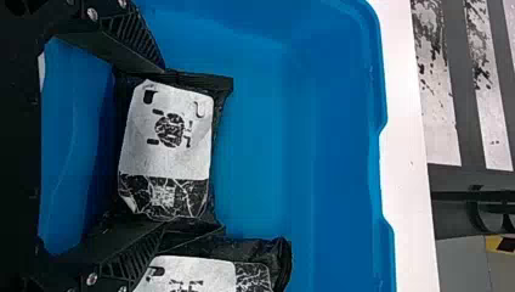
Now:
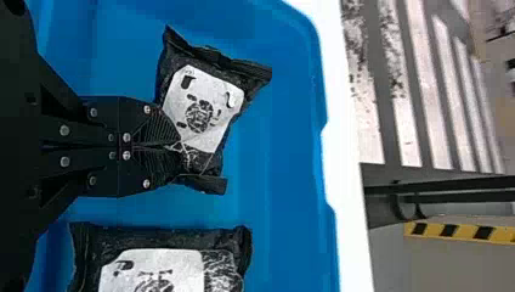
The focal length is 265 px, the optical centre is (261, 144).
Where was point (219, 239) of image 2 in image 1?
[256, 250]
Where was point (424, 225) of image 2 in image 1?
[513, 241]
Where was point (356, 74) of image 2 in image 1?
[428, 64]
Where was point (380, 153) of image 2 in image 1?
[457, 154]
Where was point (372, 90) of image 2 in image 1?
[448, 82]
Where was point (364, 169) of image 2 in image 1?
[435, 172]
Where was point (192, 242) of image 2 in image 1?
[226, 253]
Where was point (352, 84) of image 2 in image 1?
[423, 75]
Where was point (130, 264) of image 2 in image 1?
[161, 271]
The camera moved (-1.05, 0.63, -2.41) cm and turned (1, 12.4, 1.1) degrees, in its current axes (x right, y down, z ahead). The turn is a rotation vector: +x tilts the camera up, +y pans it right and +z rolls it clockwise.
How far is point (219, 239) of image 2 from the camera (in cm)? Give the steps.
Match in image 1: (256, 250)
Lens distortion: small
Without the rotation = (256, 250) rotated by (-1, -12.4, -1.1) degrees = (199, 259)
Disparity in x = 199 - 219 = -20 px
Pixels from centre = 199 - 261 = -62 px
Depth = (focal length * move right - pixels from centre * move ahead) / disparity = (265 * (-1.05) - (-62) * (-2.41)) / (-20) = (-278.25 - 149.42) / (-20) = -427.67 / (-20) = 21.4 cm
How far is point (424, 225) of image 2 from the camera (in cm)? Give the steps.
Match in image 1: (513, 241)
Lens distortion: small
Without the rotation = (513, 241) rotated by (-1, -12.4, -1.1) degrees = (424, 227)
Disparity in y = 227 - 225 = 2 px, too small to triangulate
Depth by eye ~ 194.3 cm
